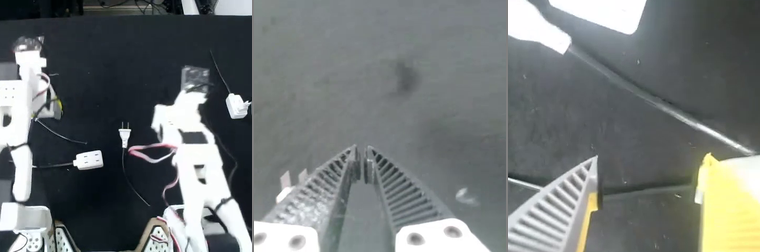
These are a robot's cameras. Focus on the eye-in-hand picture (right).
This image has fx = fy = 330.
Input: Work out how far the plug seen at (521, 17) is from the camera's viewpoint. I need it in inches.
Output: 6.8 in.
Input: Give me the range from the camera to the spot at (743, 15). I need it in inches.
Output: 7.4 in.
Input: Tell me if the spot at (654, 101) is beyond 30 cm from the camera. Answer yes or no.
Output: No.
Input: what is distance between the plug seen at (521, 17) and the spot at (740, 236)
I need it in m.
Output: 0.151 m.
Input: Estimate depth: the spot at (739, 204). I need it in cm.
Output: 9.4 cm.
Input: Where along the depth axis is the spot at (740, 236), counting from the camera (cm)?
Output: 8.2 cm.
